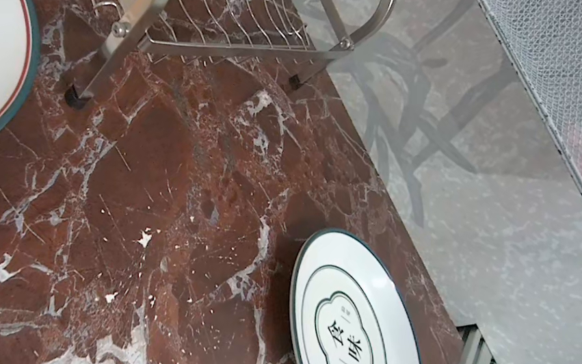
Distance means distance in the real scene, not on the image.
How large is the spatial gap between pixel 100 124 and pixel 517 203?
54.5 centimetres

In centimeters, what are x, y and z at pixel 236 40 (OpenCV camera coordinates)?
(-6.4, -14.9, 50.8)

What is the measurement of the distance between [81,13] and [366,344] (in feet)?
1.299

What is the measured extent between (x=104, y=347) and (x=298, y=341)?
165mm

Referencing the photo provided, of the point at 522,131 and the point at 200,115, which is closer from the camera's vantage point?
the point at 200,115

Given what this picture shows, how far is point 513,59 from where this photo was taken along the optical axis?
0.511 metres

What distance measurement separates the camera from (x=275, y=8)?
1.988 ft

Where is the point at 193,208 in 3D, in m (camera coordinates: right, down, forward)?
(-0.082, 0.020, 0.374)

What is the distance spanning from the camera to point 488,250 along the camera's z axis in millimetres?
698

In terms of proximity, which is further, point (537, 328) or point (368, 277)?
point (537, 328)

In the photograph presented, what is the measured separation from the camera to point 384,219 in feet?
2.081

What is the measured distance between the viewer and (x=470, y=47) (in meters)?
0.640

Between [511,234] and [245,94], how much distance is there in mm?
406

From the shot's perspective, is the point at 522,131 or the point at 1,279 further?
the point at 522,131

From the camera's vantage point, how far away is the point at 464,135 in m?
0.670

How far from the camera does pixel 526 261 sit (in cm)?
68.2

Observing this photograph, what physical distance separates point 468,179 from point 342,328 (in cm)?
31.0

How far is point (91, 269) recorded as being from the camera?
283mm

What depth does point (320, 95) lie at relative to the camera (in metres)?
0.617

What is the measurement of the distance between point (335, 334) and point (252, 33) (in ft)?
1.049

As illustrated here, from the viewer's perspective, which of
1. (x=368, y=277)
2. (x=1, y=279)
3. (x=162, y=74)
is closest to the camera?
(x=1, y=279)

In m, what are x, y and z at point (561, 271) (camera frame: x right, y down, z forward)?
(0.322, 0.101, 0.668)

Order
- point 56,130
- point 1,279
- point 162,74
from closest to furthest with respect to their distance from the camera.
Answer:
1. point 1,279
2. point 56,130
3. point 162,74
